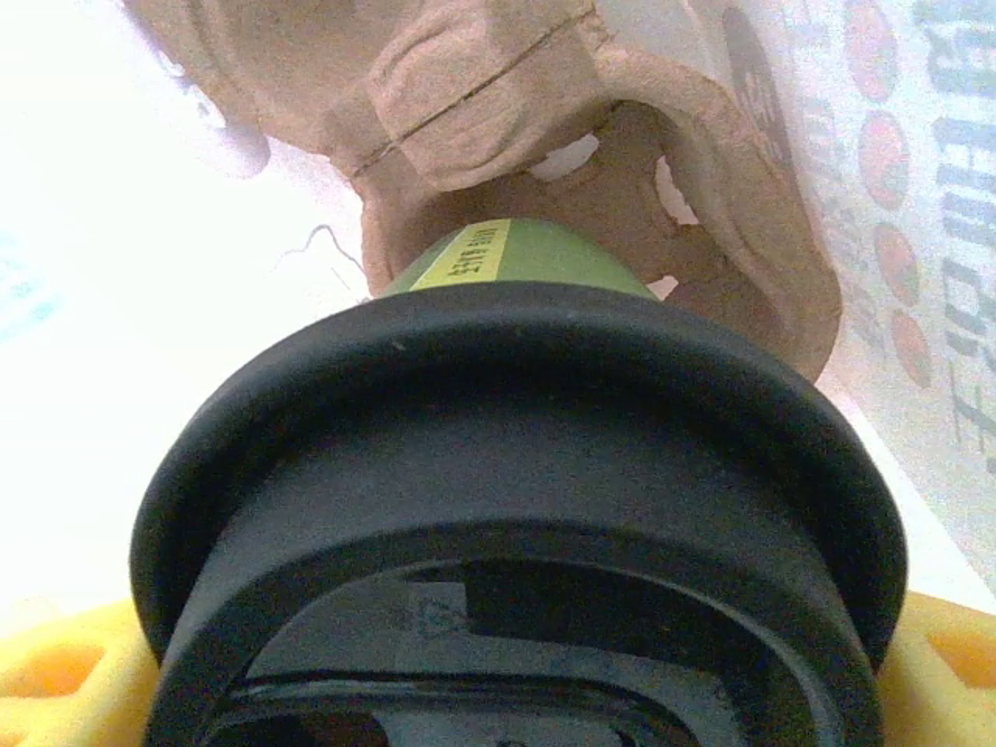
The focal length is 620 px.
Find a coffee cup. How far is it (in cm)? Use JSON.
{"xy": [514, 452], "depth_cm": 6.0}
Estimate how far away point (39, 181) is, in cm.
19.5
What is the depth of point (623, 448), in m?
0.062
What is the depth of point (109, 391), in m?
0.232
